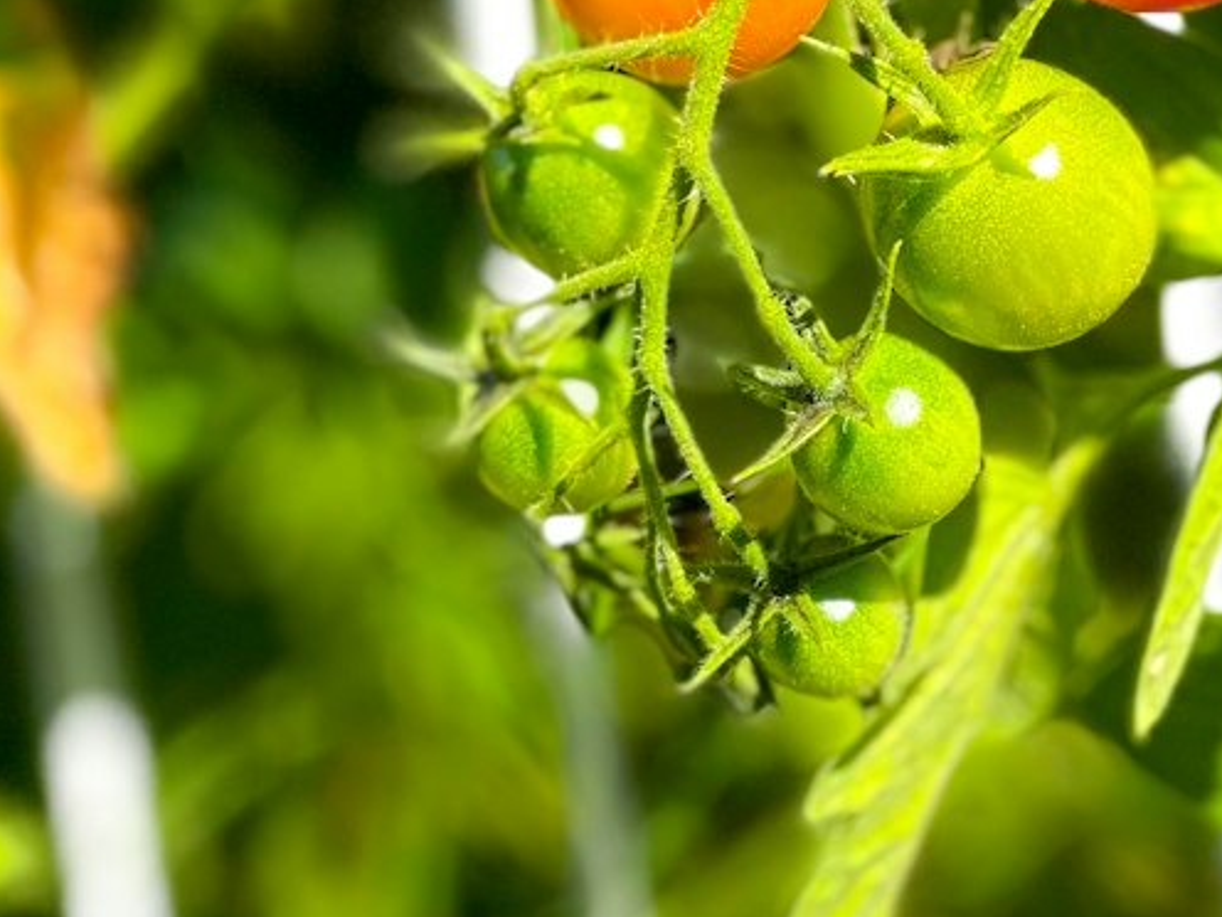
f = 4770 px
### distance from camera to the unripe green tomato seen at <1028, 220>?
35.5 cm.

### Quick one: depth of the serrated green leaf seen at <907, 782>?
39.8 cm.

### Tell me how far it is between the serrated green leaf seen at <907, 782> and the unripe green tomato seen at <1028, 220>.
6.7 cm.

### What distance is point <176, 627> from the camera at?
52.3 cm.

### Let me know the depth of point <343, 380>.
50.6 cm.

